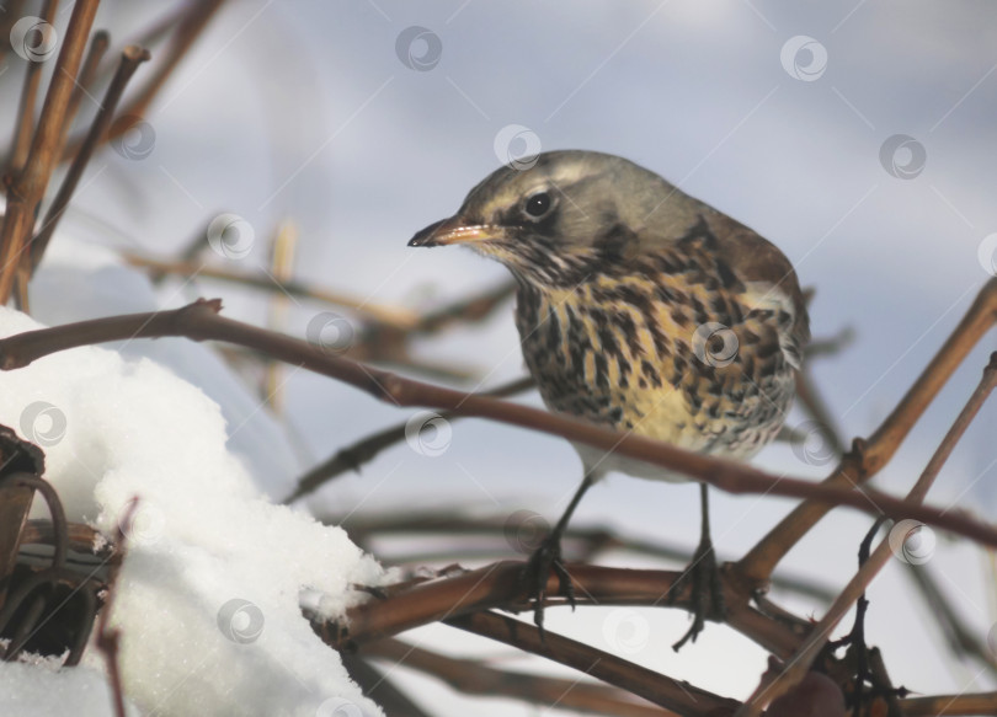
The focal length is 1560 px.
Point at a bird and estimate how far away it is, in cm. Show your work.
Position in the image: (638, 324)
Edge pixels: (553, 154), (723, 615)
Apparent size = sqrt((723 - 553)^2 + (615 - 154)^2) = 491 px
True size: about 15.0 cm
Distance from the camera = focal length * true size / apparent size = 1560 * 15.0 / 491 = 47.7 cm
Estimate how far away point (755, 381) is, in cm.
48.2
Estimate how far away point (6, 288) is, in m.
0.401
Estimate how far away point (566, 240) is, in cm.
46.4
